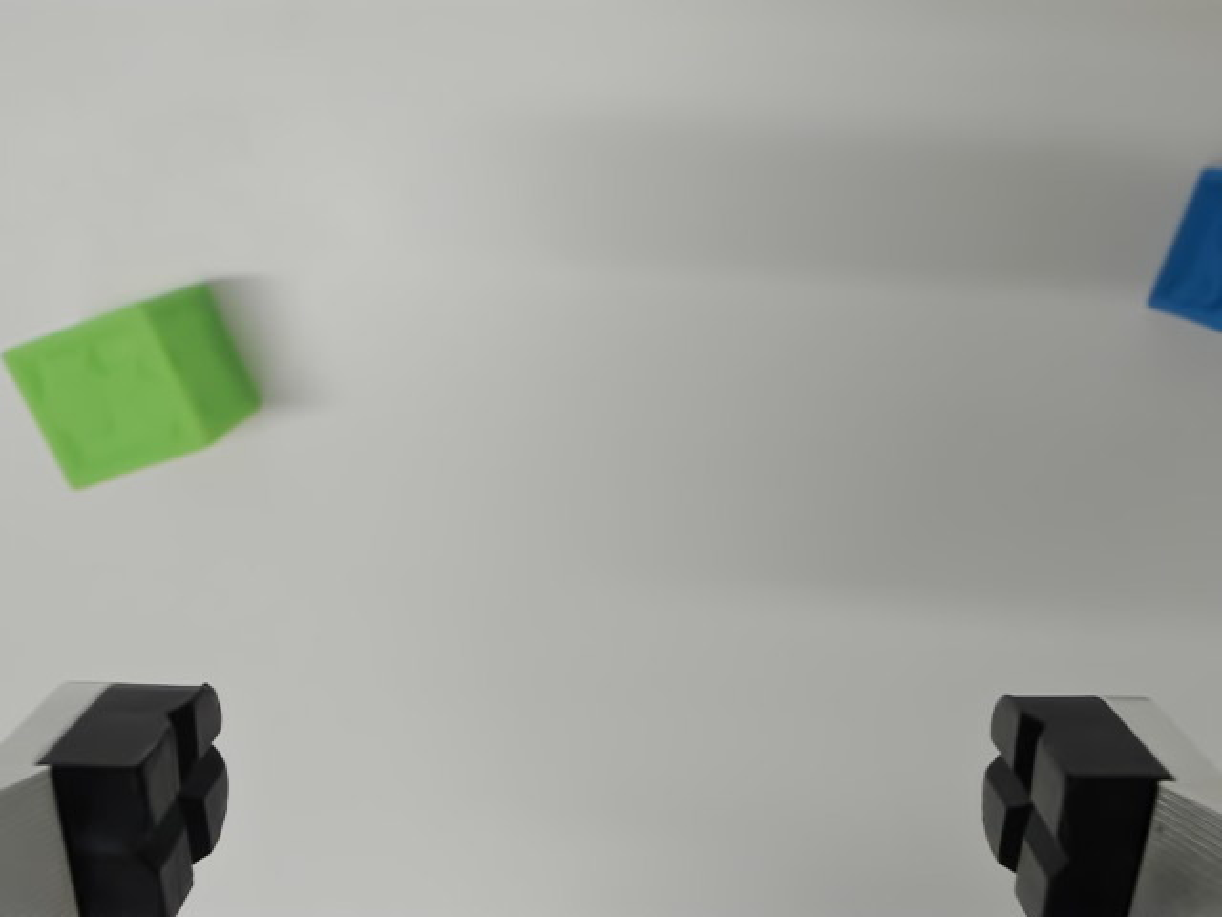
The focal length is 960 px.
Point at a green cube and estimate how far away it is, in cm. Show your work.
Pixel: (128, 390)
Opposite edges: (107, 313), (162, 460)
Apparent size = sqrt((162 - 107)^2 + (460 - 313)^2) = 157 px
Real size: about 5.3 cm
Distance = focal length * real size / apparent size = 960 * 5.3 / 157 = 32.4 cm
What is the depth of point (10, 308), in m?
0.384
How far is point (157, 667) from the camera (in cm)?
43.1
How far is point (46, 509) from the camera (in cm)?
40.9
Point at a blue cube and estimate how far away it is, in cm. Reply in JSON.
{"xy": [1190, 281], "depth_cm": 35.2}
